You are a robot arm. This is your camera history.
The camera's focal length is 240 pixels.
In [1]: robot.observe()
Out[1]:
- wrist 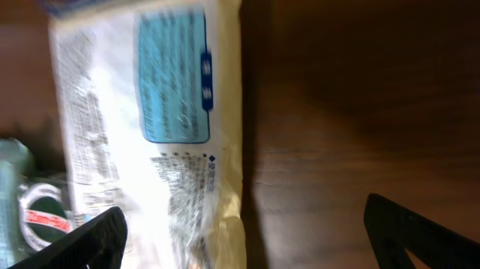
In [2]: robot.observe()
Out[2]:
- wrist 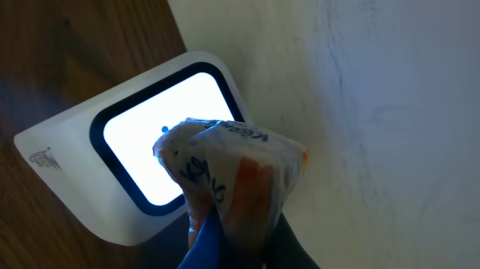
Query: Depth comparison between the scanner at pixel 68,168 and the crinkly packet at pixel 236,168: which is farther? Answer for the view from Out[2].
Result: The scanner.
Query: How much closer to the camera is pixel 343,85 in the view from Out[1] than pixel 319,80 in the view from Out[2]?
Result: 4.8 cm.
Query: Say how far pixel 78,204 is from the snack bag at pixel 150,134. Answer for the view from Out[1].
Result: Approx. 7.4 cm.
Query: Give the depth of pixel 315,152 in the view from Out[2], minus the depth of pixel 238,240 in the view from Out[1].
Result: 7.0 cm.
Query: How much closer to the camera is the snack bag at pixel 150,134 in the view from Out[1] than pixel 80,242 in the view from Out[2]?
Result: 4.4 cm.
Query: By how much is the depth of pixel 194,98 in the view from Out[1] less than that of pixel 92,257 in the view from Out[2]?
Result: 5.9 cm.
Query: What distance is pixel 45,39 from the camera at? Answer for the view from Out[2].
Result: Approx. 16.4 cm.
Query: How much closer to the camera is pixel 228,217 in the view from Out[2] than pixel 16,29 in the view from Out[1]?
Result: 12.9 cm.
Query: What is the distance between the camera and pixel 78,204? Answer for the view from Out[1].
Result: Approx. 15.3 cm.
